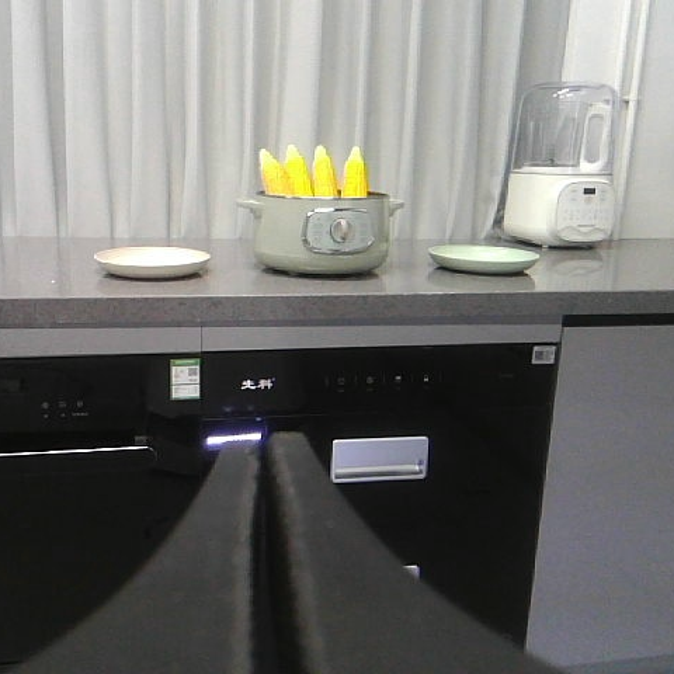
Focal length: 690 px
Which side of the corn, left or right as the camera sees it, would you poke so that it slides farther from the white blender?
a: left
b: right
b
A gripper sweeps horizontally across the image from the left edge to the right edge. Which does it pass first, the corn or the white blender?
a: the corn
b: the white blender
a
